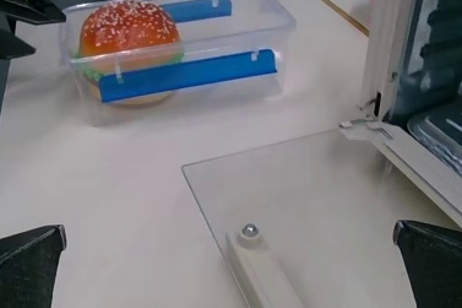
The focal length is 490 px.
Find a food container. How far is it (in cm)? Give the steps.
Location: (251, 64)
Endpoints: (71, 67), (287, 38)
Size in the image = √((287 − 71)² + (67 − 38)²) = 218 px
Physical size ≈ 18.0 cm
Depth = focal length × physical size / size in the image = 490 × 18.0 / 218 = 40.5 cm
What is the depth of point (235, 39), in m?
0.401
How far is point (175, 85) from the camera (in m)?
0.400
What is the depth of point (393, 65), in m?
0.315
